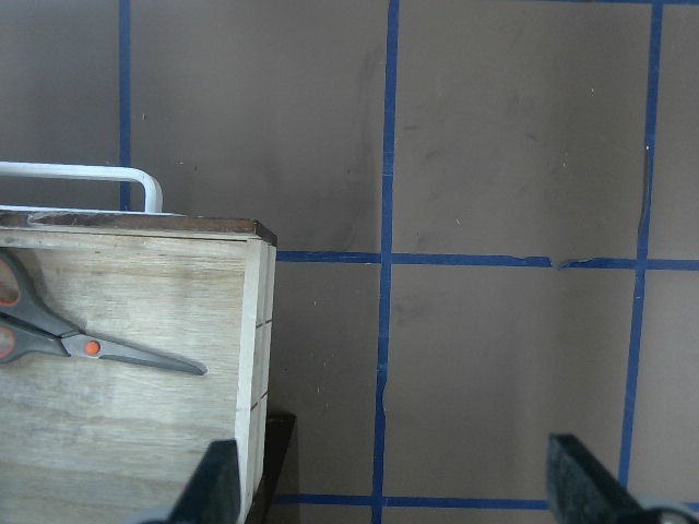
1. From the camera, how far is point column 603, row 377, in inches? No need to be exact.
Its depth is about 19 inches.
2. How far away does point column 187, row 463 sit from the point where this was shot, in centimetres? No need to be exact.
About 36 centimetres from the camera.
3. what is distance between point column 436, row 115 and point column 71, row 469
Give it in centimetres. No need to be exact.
I'd say 41 centimetres.
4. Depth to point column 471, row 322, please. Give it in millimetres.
Approximately 478 millimetres.
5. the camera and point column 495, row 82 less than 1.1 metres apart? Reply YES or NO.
YES.
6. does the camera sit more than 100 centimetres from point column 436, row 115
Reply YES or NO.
NO.
